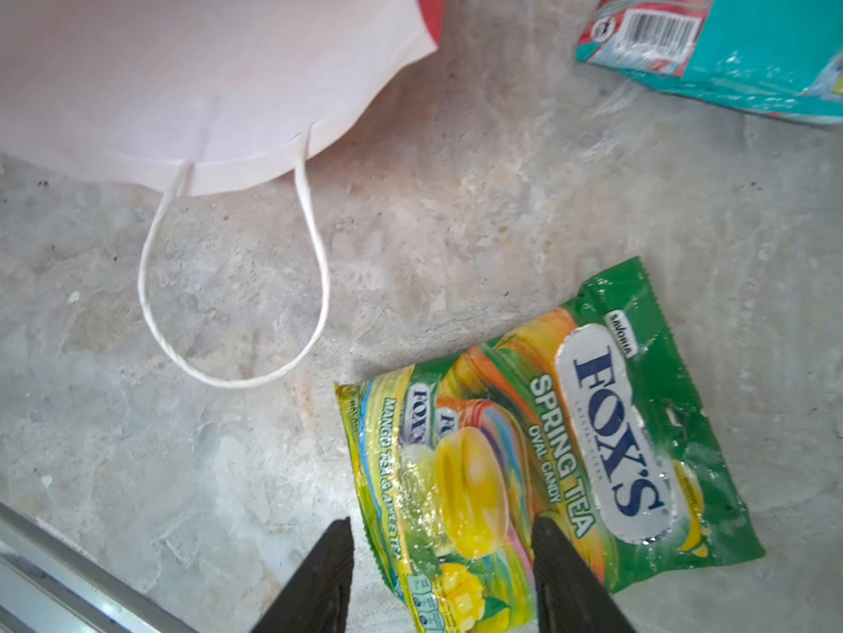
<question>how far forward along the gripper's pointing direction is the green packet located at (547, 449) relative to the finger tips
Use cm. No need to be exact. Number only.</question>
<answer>6</answer>
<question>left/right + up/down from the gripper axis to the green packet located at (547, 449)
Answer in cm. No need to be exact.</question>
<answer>5 right and 3 down</answer>
